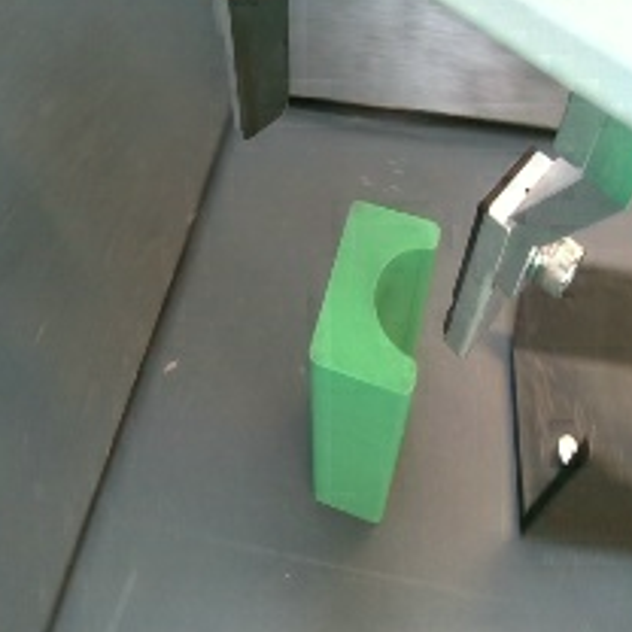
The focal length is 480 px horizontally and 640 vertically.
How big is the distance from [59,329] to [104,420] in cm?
4.1

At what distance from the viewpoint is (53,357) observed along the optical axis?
0.765ft

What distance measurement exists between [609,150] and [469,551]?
17.6 cm

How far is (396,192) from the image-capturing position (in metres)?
0.33

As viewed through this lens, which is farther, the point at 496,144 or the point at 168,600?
the point at 496,144

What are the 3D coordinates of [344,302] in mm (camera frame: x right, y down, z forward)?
(10, -4, 168)

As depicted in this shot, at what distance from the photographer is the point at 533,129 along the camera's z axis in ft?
1.14

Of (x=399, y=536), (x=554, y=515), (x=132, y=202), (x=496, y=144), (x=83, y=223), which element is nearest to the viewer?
(x=554, y=515)

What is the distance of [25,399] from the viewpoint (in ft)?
0.72

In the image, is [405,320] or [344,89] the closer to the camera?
[405,320]

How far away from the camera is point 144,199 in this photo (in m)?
0.29

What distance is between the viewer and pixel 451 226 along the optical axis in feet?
1.04

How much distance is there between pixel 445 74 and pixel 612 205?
0.28 metres

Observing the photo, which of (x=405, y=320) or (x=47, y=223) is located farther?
(x=47, y=223)

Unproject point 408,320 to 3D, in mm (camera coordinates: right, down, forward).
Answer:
(41, 1, 210)

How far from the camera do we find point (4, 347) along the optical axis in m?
0.22

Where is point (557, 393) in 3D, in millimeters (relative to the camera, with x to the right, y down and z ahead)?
(130, 31, 254)

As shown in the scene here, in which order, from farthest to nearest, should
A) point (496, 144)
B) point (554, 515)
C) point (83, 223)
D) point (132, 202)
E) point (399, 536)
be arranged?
point (496, 144) > point (132, 202) > point (83, 223) > point (399, 536) > point (554, 515)

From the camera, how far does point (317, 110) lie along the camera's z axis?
0.37 m

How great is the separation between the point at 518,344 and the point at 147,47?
0.896 feet

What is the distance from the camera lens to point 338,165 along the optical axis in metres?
0.34

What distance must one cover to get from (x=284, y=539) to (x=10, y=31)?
242 mm

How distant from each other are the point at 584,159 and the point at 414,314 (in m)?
0.12
